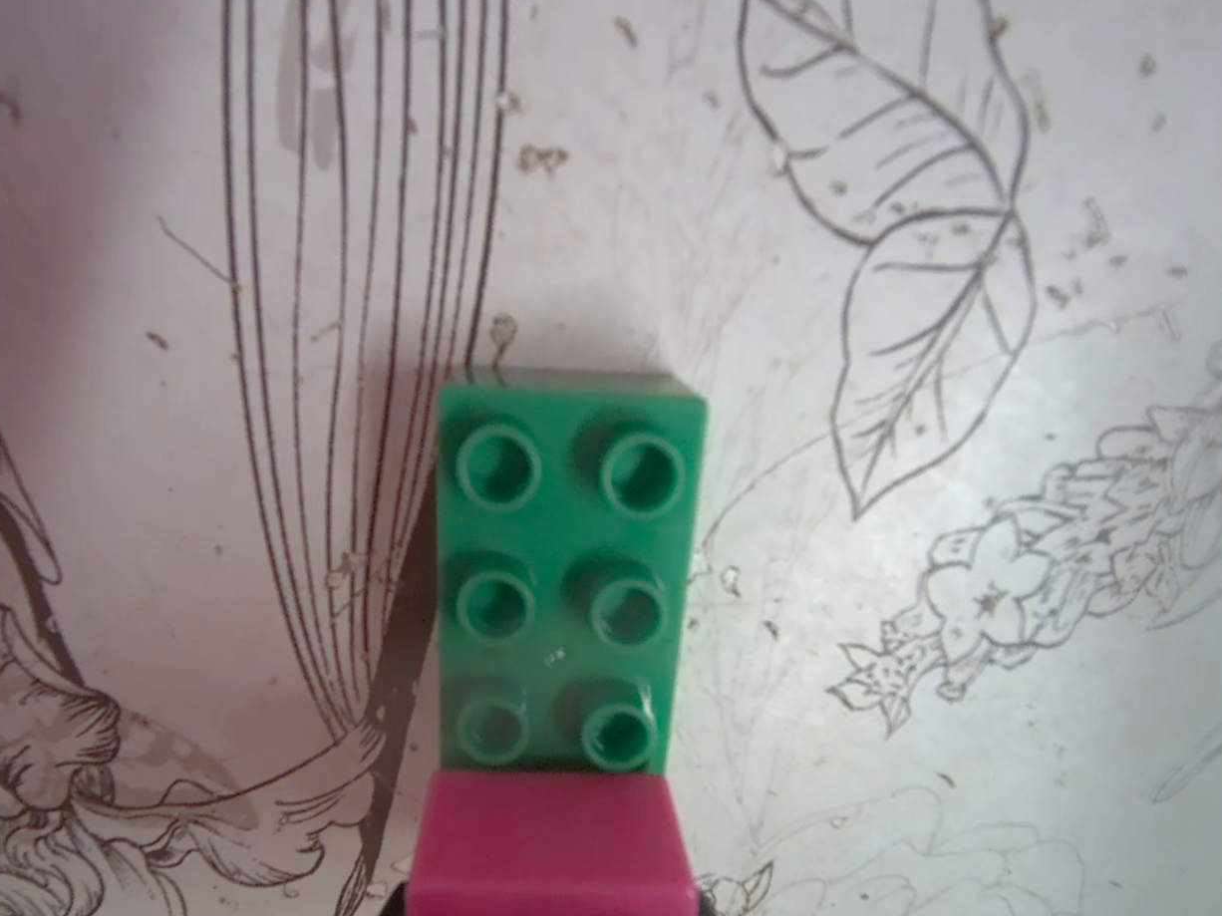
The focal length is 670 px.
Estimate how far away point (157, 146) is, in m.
0.086
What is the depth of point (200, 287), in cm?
9.2
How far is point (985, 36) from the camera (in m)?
0.081
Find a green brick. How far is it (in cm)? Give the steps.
Location: (565, 455)
Edges: (438, 568), (686, 574)
Apparent size = √((686 - 438)² + (574 - 568)²) = 248 px
Physical size ≈ 3.0 cm
Distance from the camera = focal length · physical size / apparent size = 670 · 3.0 / 248 = 8.1 cm
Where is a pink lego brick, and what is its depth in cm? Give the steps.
Location: (552, 883)
Edges: (408, 897), (697, 903)
Apparent size = √((697 - 408)² + (903 - 897)²) = 289 px
Physical size ≈ 3.1 cm
Distance from the camera = focal length · physical size / apparent size = 670 · 3.1 / 289 = 7.2 cm
